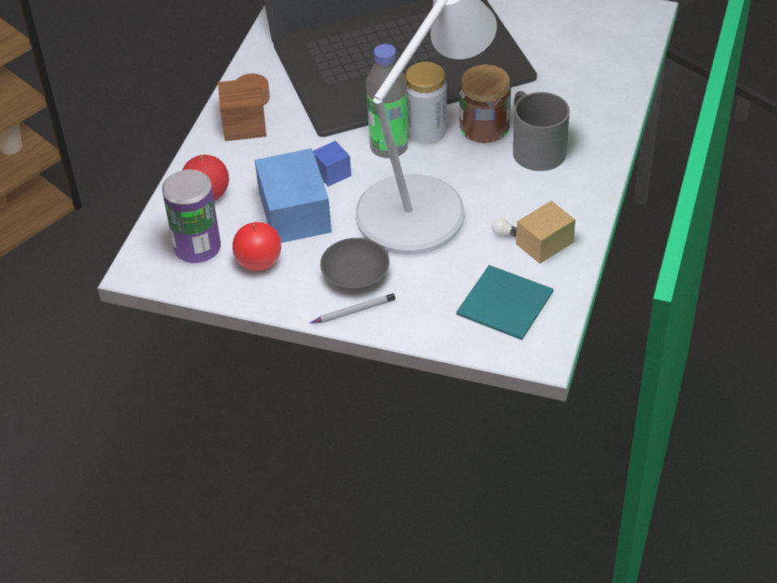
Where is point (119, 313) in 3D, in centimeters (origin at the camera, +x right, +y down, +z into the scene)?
(-57.3, 4.7, 316.0)

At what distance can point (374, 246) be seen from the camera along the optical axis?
202.8cm

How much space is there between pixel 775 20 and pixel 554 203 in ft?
3.985

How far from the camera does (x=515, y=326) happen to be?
1.938m

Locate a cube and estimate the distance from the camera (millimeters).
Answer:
(333, 163), 2112 millimeters

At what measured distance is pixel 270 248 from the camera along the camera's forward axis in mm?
1993

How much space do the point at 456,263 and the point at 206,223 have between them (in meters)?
0.343

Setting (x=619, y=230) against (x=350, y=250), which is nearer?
(x=350, y=250)

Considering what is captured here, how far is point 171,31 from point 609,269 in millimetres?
1352

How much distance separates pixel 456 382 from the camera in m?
3.002

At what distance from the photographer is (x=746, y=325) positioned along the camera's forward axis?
10.099ft

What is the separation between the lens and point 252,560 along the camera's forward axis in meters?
2.735

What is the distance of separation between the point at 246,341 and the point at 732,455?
101.0cm

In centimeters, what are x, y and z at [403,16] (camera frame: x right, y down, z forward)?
(2.4, -44.1, 238.2)

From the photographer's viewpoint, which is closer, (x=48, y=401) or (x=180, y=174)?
(x=180, y=174)

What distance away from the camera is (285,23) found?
234.3cm

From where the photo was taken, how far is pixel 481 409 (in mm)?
2954

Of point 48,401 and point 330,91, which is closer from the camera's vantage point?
point 330,91

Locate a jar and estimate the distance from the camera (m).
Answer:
[426,102], 2.127 m
